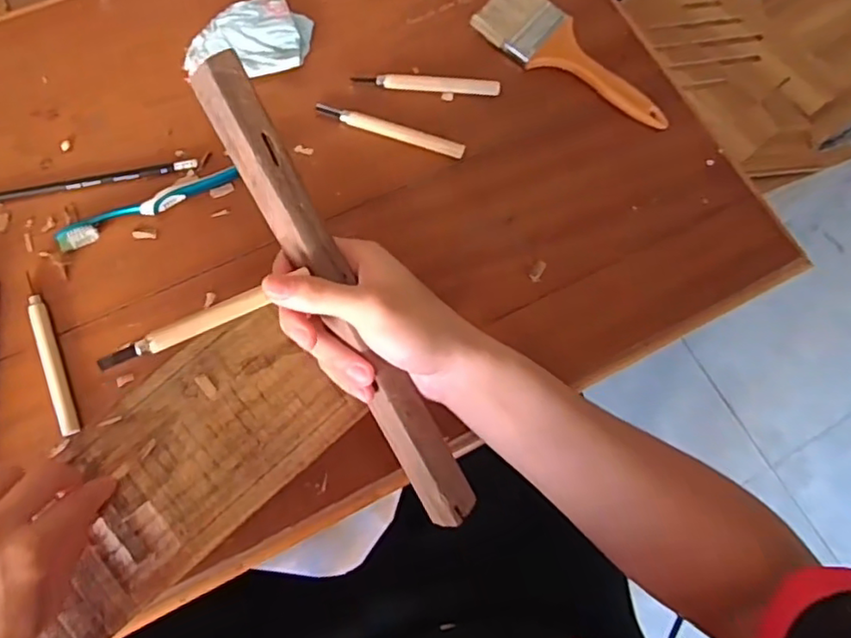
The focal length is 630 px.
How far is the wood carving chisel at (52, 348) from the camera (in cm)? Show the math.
Endpoints: (27, 273), (72, 435)
True span ~ 12.4 cm
Span in pixels = sqrt((72 - 27)**2 + (435 - 273)**2) = 168 px
Depth = focal length * true span / span in pixels = 630 * 12.4 / 168 = 46.5 cm
